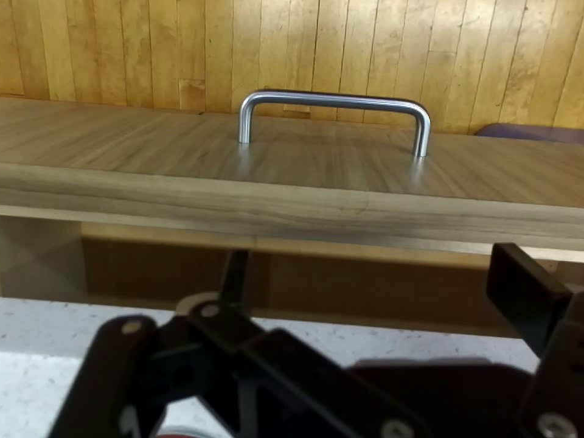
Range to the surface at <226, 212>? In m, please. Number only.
0.196

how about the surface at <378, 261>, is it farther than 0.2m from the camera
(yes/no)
yes

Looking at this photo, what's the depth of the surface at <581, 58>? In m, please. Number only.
0.909

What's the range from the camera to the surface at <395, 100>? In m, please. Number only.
0.245

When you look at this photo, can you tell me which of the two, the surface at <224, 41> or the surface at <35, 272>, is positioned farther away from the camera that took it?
surface at <224, 41>

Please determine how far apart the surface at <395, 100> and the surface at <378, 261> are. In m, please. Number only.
0.121

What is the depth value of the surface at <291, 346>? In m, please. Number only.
0.092

